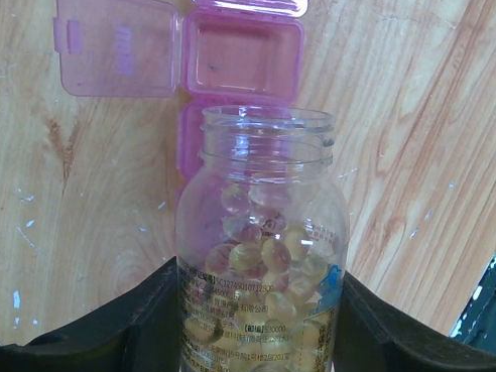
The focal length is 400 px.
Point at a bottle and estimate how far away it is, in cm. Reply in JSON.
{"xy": [262, 218], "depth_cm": 10.1}
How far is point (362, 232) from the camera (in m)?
0.181
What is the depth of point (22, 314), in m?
0.177
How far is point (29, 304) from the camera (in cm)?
17.5
